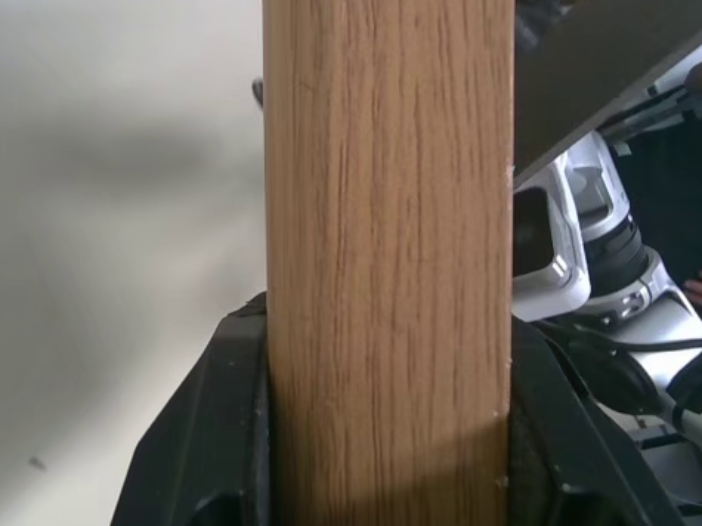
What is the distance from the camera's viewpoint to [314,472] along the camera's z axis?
6.9cm

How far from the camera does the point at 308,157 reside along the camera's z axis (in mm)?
71

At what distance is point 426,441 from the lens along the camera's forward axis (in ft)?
0.227

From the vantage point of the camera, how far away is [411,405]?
69mm

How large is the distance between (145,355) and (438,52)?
198mm

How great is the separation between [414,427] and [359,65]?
0.044m

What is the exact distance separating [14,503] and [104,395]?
0.158ft

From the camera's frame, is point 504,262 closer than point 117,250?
Yes

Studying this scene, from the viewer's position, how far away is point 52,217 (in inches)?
8.58

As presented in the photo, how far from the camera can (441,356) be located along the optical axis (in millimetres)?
69

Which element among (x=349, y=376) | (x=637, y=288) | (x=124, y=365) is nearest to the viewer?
(x=349, y=376)

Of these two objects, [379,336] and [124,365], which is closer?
[379,336]

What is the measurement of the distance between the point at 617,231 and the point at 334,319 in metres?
0.276

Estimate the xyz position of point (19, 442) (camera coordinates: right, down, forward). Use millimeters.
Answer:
(-106, 58, 178)

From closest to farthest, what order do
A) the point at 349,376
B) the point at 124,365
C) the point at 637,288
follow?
the point at 349,376 < the point at 124,365 < the point at 637,288

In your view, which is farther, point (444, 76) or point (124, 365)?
point (124, 365)

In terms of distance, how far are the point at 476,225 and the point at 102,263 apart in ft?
0.651

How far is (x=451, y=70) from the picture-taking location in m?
0.072

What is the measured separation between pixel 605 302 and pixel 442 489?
29.9 centimetres

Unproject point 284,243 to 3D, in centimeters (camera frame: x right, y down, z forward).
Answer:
(-0.8, -0.2, 7.2)

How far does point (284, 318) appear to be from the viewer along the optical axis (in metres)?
0.072

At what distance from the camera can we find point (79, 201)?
0.232 meters

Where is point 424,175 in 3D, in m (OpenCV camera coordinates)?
(0.009, -0.011, 0.071)
